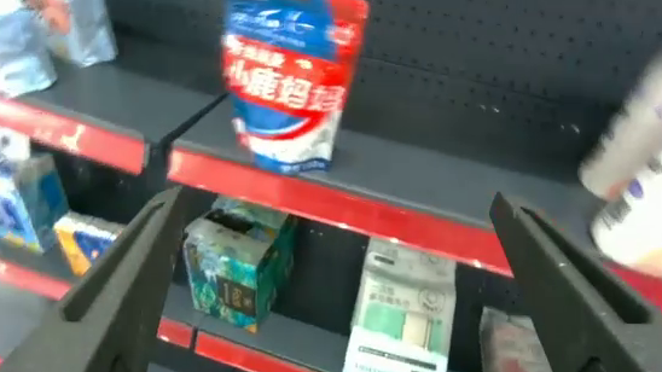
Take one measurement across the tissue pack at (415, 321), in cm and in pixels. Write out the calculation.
Physical size ~ 16.8 cm
Edge pixels: (355, 309), (451, 329)
Apparent size = sqrt((451 - 355)**2 + (329 - 309)**2) = 98 px
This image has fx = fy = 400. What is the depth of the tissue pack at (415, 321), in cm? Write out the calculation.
Distance from the camera = focal length * physical size / apparent size = 400 * 16.8 / 98 = 68.6 cm
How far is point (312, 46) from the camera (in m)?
0.376
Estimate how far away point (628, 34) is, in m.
0.544
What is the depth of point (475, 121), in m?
0.607
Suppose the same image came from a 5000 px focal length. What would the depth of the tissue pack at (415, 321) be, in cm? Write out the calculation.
Distance from the camera = focal length * physical size / apparent size = 5000 * 16.8 / 98 = 857.1 cm
